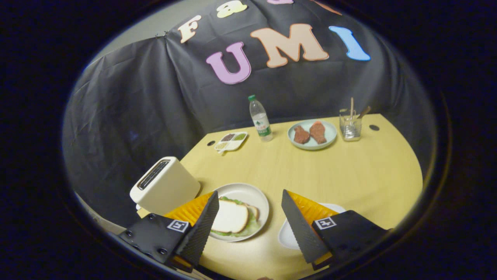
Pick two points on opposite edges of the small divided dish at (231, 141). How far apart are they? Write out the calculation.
Real size ≈ 16.1 cm
Opposite edges: (215, 145), (245, 139)
Apparent size = √((245 - 215)² + (145 - 139)²) = 31 px
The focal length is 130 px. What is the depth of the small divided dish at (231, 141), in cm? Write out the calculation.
Depth = focal length × real size / apparent size = 130 × 16.1 / 31 = 67.5 cm
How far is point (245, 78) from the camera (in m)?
0.664
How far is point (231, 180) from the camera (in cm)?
42.2
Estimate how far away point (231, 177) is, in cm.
43.2
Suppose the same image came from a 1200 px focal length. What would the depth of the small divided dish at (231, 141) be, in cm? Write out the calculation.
Depth = focal length × real size / apparent size = 1200 × 16.1 / 31 = 623.2 cm
